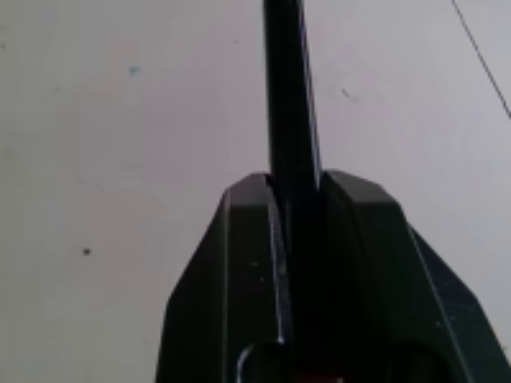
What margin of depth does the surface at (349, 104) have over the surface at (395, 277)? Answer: 172 millimetres
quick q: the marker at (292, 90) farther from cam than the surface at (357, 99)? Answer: No
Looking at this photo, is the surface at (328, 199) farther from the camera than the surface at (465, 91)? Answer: No
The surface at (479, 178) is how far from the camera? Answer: 250 millimetres
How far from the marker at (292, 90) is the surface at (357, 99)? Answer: 149 millimetres
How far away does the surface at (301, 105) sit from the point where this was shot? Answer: 96 millimetres
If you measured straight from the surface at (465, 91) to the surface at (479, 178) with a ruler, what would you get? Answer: 46 millimetres
